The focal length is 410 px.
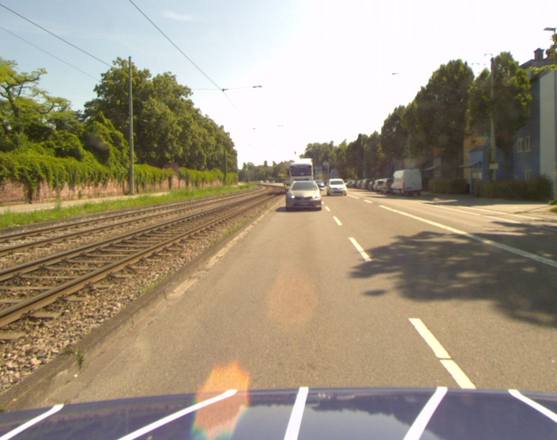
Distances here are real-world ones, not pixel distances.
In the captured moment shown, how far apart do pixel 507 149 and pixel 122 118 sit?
138 feet

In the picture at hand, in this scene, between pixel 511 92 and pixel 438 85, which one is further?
pixel 438 85

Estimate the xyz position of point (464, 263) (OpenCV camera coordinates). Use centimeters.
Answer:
(349, 81, 752)

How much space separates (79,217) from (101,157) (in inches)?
629

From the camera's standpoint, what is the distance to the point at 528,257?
7890mm

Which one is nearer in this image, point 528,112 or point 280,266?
point 280,266

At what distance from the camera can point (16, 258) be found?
9.31 m

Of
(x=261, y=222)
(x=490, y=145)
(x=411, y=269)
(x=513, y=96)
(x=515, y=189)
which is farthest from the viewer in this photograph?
(x=490, y=145)

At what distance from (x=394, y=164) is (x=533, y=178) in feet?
142

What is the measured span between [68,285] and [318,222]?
9485 millimetres

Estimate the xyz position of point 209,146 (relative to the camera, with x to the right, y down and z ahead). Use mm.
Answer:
(-12023, -13192, 72909)

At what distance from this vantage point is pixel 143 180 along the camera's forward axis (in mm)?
38141

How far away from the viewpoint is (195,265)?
814cm

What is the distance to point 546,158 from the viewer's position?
2934cm

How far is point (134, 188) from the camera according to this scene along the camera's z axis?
1385 inches

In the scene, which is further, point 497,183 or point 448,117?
point 448,117

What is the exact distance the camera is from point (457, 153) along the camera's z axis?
4045cm

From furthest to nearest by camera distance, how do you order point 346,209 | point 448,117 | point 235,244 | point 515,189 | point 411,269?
1. point 448,117
2. point 515,189
3. point 346,209
4. point 235,244
5. point 411,269

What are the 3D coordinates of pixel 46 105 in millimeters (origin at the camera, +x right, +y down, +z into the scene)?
(-23182, -11640, 41926)

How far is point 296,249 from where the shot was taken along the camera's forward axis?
31.7 feet

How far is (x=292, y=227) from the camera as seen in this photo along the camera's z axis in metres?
13.8

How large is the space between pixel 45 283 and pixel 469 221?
13.4 m

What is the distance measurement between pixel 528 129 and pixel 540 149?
7.73 ft
